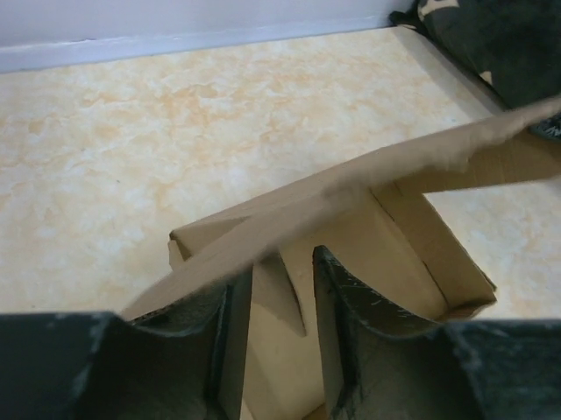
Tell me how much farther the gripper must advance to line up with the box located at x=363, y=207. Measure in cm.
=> 17 cm
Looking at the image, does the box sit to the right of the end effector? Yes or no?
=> yes
